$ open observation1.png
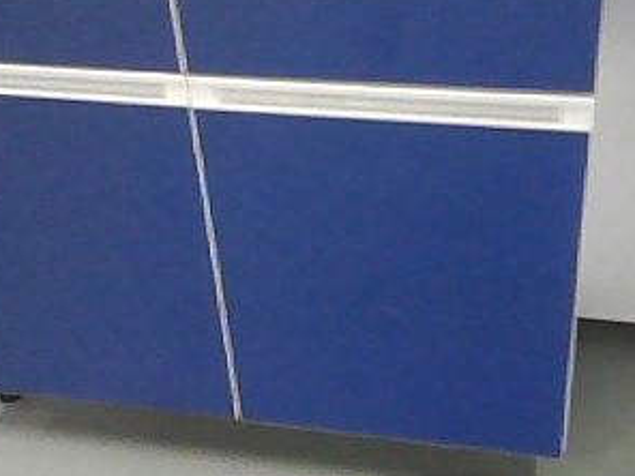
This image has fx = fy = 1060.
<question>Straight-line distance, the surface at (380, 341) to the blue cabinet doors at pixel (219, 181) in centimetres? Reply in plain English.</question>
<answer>Looks like 25.2 cm.</answer>
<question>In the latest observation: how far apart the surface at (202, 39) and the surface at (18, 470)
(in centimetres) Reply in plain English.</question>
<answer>Estimated: 65.4 cm.</answer>
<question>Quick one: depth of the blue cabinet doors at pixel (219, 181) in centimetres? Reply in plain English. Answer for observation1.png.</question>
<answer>Roughly 109.3 cm.</answer>
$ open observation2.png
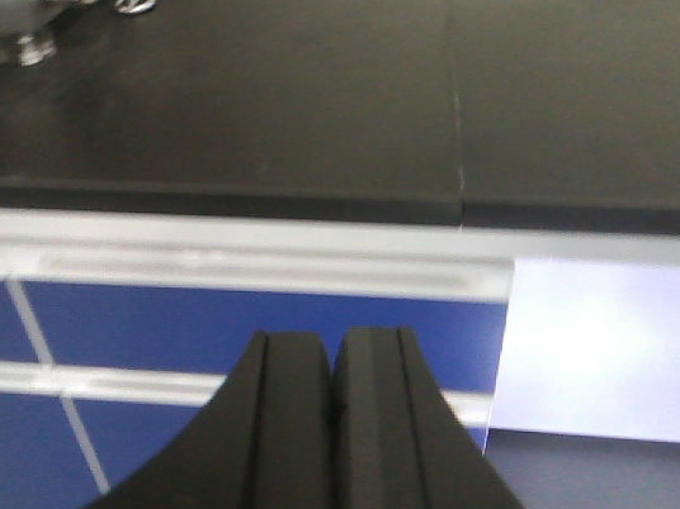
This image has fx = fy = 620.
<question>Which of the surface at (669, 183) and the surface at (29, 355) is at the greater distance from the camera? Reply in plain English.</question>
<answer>The surface at (29, 355) is farther.</answer>
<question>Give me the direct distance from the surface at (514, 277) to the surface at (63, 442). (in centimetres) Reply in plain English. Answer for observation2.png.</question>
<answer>I'd say 48.8 cm.</answer>
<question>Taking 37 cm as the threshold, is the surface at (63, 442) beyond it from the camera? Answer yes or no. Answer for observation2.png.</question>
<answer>yes</answer>
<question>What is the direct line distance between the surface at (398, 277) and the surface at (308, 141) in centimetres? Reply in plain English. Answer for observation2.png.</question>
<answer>12.1 cm</answer>
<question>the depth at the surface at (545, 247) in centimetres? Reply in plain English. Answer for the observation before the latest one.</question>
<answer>Its depth is about 104.7 cm.</answer>
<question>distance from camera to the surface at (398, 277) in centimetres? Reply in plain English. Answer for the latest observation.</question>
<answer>Roughly 46.4 cm.</answer>
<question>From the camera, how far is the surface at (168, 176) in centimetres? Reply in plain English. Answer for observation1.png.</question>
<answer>Close to 110.6 cm.</answer>
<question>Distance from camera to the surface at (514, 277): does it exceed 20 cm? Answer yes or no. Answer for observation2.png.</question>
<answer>yes</answer>
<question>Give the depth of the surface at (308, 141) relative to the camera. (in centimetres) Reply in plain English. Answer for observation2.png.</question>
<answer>About 45.1 cm from the camera.</answer>
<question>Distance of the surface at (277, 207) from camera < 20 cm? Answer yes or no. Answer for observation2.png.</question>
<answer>no</answer>
